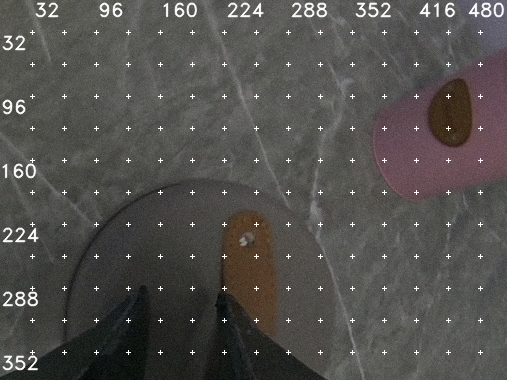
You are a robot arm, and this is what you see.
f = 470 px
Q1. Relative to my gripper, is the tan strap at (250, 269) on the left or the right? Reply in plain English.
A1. That's right.

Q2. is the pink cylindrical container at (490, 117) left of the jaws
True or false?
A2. False

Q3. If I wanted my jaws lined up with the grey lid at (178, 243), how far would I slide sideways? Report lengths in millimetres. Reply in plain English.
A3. About 2 millimeters left.

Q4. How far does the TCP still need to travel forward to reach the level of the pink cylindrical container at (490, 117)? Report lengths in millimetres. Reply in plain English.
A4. 228 millimeters in the pointing direction.

